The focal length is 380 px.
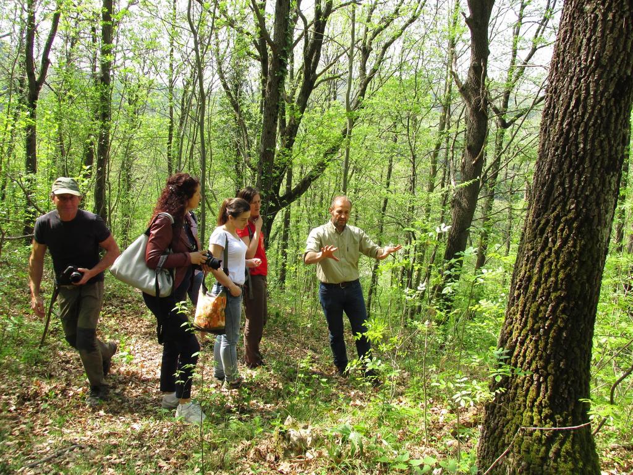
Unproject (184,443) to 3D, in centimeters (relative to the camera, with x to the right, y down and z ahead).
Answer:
(-111, 173, 315)

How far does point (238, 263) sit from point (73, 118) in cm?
742

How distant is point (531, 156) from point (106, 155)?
10155 mm

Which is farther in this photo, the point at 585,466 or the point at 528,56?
the point at 528,56

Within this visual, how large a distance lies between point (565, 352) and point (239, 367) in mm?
3747

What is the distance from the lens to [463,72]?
11906 mm

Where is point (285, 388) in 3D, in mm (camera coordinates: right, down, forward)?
(-357, 1720, 4297)

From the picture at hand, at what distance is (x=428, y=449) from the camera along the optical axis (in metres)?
2.96

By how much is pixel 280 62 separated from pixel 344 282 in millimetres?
4538

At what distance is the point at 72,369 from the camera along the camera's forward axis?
4566mm

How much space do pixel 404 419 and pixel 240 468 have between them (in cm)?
153

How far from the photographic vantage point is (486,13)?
6.22 m

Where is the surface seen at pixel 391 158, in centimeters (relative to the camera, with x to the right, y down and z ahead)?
(290, -307, 1451)

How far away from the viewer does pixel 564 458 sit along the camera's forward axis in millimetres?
2320

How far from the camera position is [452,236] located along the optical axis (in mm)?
7051

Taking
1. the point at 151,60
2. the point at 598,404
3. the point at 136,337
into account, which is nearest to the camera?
the point at 598,404

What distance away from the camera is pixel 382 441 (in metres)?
3.00

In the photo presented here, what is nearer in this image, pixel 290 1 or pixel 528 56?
pixel 290 1

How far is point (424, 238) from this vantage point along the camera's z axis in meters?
3.69

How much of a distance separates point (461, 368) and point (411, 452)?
82.7 inches

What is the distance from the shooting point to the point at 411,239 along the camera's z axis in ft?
41.8

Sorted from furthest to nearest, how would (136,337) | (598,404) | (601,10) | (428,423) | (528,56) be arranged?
(528,56) → (136,337) → (428,423) → (598,404) → (601,10)

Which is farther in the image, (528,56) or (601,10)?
(528,56)
